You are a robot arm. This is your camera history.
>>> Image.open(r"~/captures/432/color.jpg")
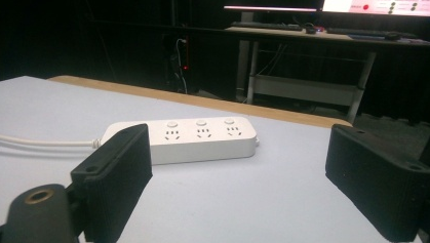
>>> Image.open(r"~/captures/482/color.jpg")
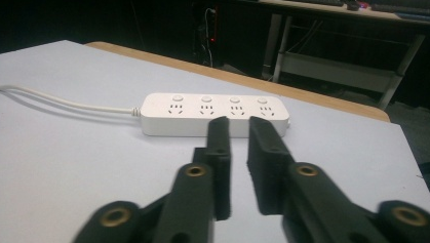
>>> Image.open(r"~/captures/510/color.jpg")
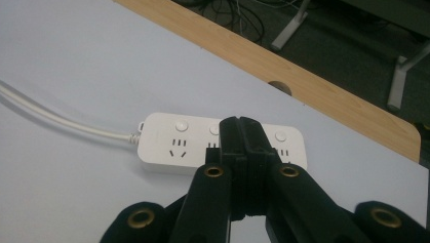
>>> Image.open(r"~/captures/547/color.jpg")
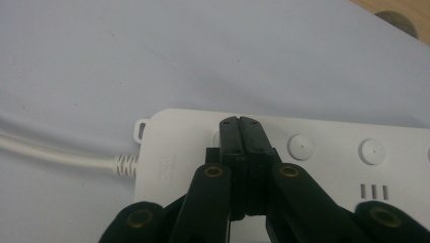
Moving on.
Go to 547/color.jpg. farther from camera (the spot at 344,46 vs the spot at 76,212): the spot at 344,46
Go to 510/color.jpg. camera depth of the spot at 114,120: 30.3 cm
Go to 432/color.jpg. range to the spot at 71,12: 126.2 cm
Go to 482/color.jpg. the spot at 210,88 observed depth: 43.4 cm
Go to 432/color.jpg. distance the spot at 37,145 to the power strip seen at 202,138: 23.6 cm
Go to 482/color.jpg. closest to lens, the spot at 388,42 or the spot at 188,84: the spot at 188,84
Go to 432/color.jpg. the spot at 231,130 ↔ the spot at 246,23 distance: 137.6 cm
